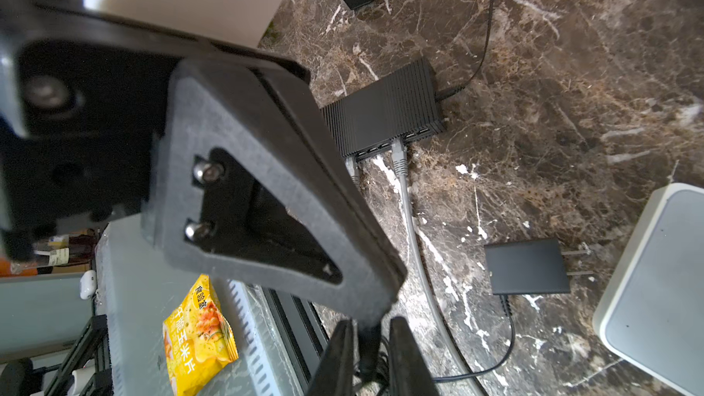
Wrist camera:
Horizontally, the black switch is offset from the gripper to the right.
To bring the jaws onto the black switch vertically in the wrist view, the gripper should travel 27 millimetres up.
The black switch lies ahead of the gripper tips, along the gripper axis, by 202 millimetres.
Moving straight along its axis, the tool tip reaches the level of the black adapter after 77 millimetres.
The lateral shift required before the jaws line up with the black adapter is 112 millimetres right.
